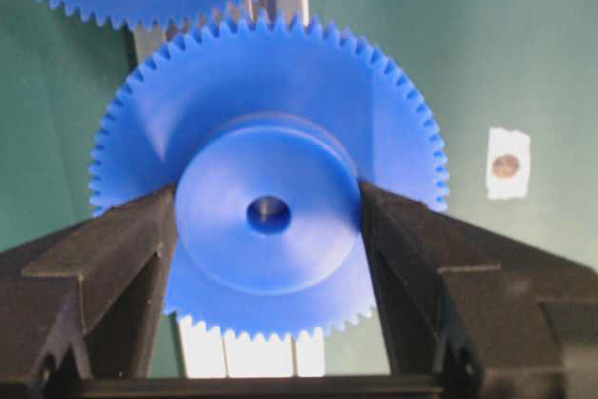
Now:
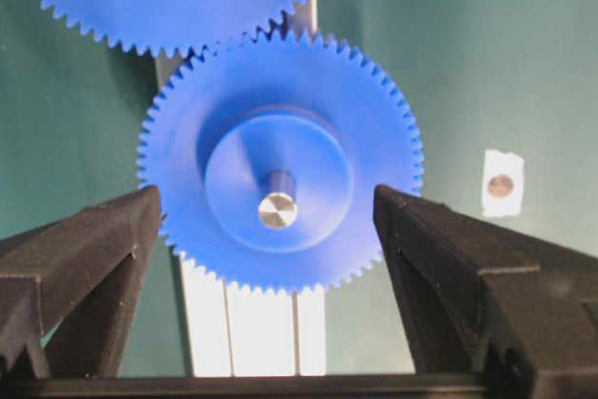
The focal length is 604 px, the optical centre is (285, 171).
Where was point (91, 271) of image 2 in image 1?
on the gripper
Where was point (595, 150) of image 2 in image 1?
out of view
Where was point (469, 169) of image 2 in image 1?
[473, 148]
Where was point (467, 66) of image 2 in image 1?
[470, 39]
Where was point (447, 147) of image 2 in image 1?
[450, 126]
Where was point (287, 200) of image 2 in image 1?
moved
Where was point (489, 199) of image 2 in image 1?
[494, 180]
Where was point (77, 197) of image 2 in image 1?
[57, 185]
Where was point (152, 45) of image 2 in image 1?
[128, 18]
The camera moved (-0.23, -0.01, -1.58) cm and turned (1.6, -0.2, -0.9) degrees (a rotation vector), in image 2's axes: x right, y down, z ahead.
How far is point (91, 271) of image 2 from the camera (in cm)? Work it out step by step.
Same point in image 1: it moves with the camera, so can't triangulate
Depth ≈ 11.9 cm
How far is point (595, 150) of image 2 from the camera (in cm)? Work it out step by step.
Same point in image 1: out of view, so can't triangulate
Depth ≈ 26.5 cm
